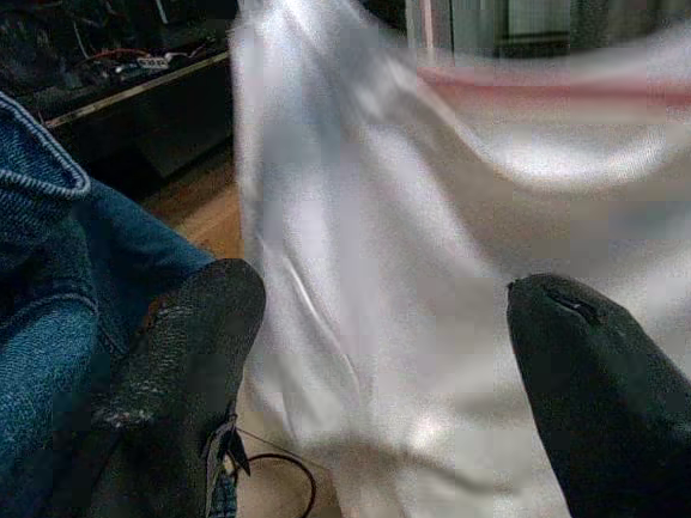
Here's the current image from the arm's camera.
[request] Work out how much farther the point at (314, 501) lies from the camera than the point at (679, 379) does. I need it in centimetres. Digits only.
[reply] 78.0
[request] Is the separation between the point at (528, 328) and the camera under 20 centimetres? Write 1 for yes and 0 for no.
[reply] 1
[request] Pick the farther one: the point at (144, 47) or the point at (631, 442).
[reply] point at (144, 47)
